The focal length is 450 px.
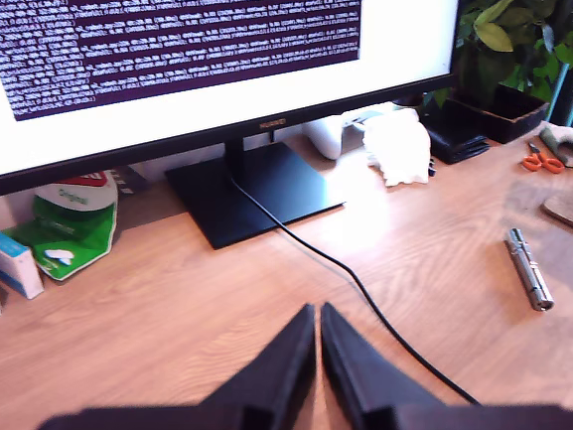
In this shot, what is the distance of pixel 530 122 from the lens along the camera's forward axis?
2.364 ft

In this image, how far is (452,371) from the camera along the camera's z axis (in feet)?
1.244

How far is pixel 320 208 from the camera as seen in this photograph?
22.29 inches

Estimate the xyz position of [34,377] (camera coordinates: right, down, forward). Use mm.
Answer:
(-209, 136, 382)

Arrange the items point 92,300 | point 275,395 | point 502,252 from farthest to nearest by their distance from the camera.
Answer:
point 502,252 > point 92,300 > point 275,395

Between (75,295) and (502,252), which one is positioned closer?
(75,295)

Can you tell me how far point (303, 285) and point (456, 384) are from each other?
171mm

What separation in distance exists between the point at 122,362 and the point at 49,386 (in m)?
0.057

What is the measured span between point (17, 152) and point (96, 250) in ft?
0.464

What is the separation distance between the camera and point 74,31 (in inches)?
14.81

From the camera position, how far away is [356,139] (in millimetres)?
732

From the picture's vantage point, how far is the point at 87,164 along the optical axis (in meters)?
0.434

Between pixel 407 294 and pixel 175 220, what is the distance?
29.0 centimetres

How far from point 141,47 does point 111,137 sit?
3.44 inches

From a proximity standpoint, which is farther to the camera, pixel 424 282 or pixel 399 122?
pixel 399 122

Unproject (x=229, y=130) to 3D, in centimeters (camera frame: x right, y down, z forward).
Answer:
(-6.1, -9.1, 48.8)

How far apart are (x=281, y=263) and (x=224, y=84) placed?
0.645 feet

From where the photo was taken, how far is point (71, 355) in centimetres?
40.0

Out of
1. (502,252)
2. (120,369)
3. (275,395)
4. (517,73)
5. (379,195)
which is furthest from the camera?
(517,73)

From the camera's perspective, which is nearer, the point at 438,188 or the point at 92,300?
the point at 92,300

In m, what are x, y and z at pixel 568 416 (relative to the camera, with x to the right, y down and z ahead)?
(0.035, 0.025, 0.053)

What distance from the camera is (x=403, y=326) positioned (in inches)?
16.55

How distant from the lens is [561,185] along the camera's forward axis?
2.021ft
